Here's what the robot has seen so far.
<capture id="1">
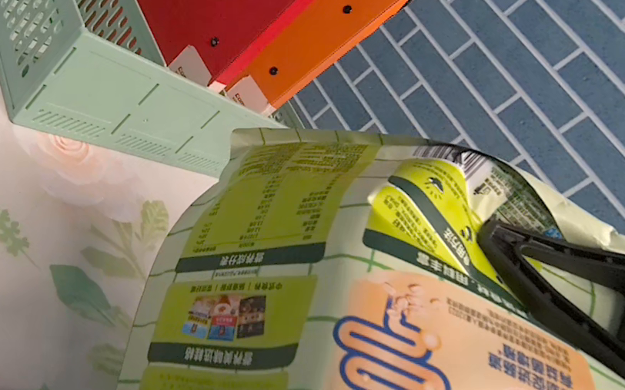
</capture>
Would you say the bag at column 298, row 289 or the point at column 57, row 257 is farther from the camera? Farther: the point at column 57, row 257
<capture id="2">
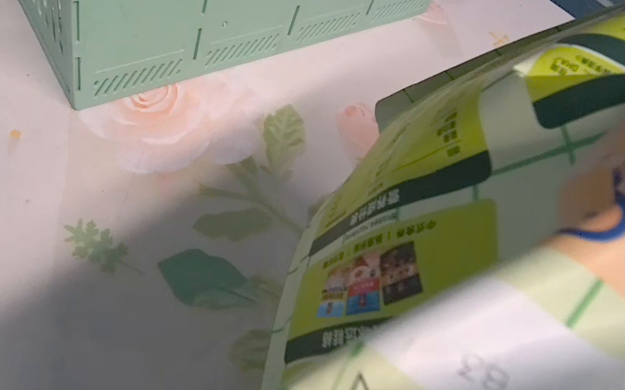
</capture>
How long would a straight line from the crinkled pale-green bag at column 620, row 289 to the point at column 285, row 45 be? Just about 337 millimetres.
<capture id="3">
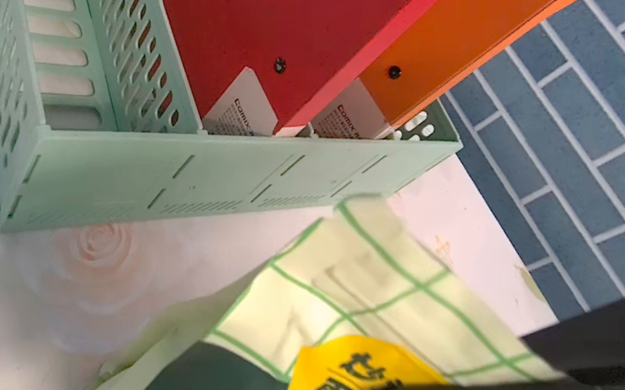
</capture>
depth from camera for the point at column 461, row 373 About 126 millimetres from the camera.
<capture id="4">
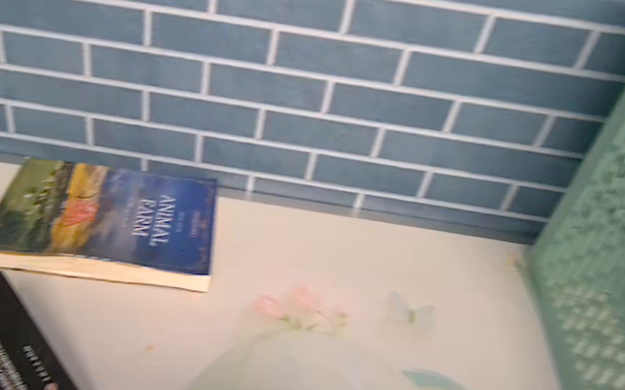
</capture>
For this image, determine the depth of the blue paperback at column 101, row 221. Looks like 463 millimetres.
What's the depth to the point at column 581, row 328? That's 451 millimetres.
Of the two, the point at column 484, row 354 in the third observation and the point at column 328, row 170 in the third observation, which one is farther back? The point at column 328, row 170 in the third observation, it's more distant.
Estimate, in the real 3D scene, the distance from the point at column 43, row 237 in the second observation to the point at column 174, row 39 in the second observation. About 136 millimetres, straight-line.
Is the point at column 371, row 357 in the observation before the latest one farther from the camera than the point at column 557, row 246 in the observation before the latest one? no
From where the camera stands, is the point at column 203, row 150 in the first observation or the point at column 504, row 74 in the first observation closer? The nearer one is the point at column 203, row 150 in the first observation.
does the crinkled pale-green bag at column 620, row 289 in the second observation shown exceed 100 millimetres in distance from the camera no
